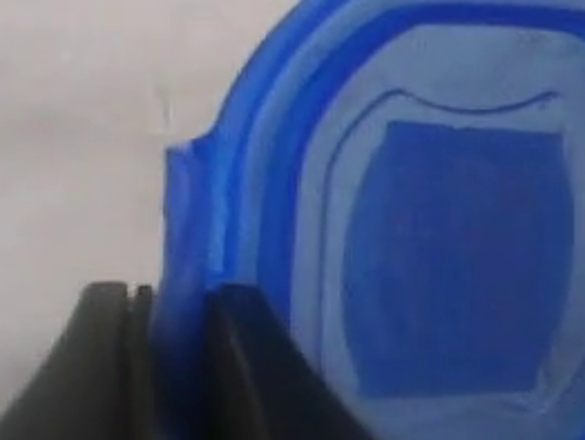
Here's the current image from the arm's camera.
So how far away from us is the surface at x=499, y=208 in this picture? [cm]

~17.1 cm.

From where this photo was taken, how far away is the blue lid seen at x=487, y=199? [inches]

~6.7 in.

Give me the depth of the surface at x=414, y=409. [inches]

~6.7 in.

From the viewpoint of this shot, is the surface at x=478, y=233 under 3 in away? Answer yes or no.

No.

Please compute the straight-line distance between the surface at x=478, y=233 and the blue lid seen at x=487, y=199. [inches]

~0.2 in.

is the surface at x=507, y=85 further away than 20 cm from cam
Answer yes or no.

No.

